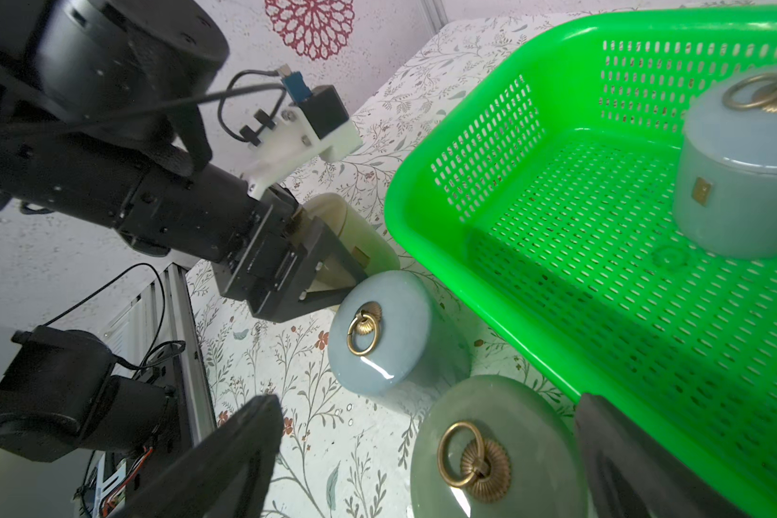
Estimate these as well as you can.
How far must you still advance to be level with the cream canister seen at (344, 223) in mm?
157 mm
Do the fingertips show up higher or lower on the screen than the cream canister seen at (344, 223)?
Lower
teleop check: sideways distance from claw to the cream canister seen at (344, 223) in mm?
Left: 65 mm
